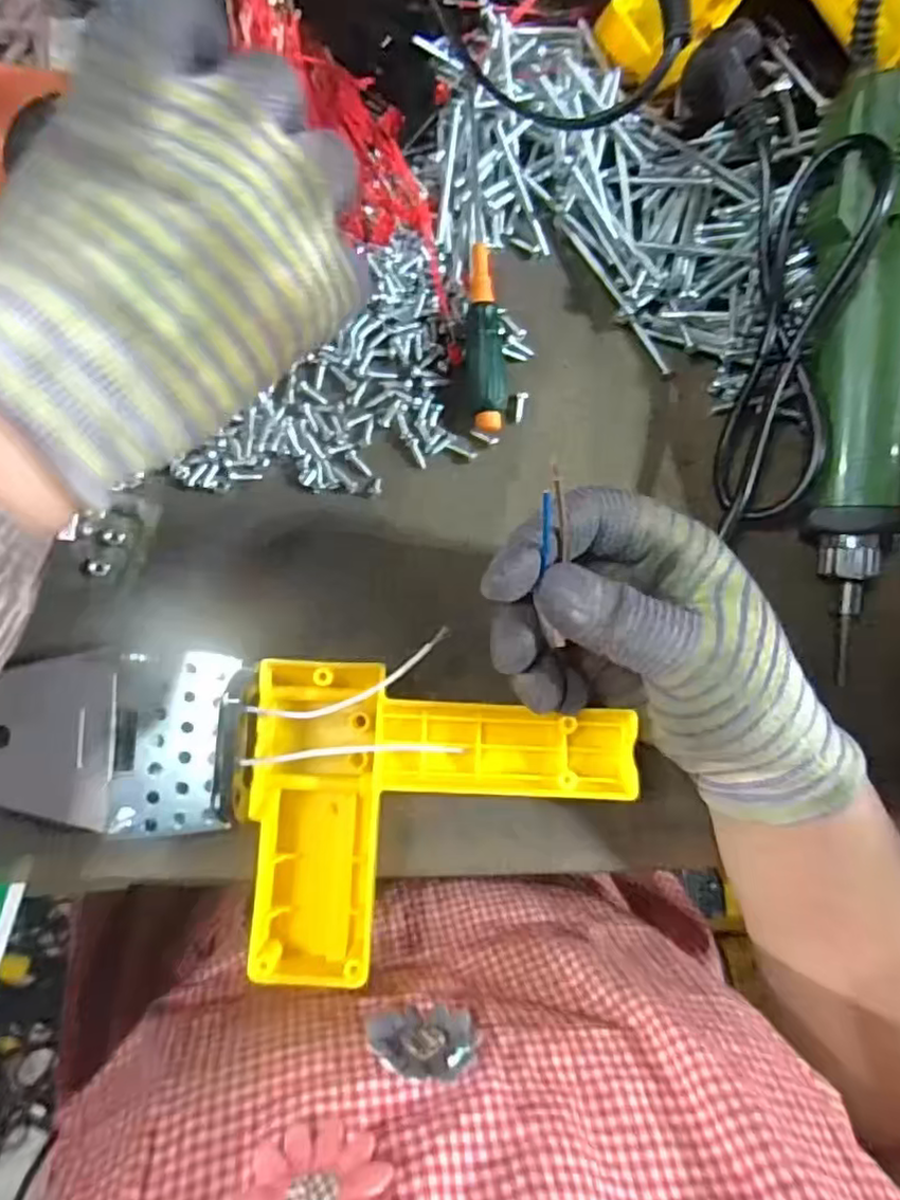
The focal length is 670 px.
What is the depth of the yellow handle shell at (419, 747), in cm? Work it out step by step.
Opposite edges: (245, 800), (637, 800)
Physical size parallel to the image plane ≈ 15.3 cm
Size in pixels = 637 - 245 = 392 px
Distance = focal length × physical size / size in pixels = 670 × 15.3 / 392 = 26.2 cm
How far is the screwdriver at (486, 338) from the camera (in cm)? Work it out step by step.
Opposite edges: (473, 243), (495, 436)
Physical size parallel to the image plane ≈ 8.2 cm
Size in pixels = √((495 - 473)² + (436 - 243)²) = 194 px
Distance = focal length × physical size / size in pixels = 670 × 8.2 / 194 = 28.3 cm
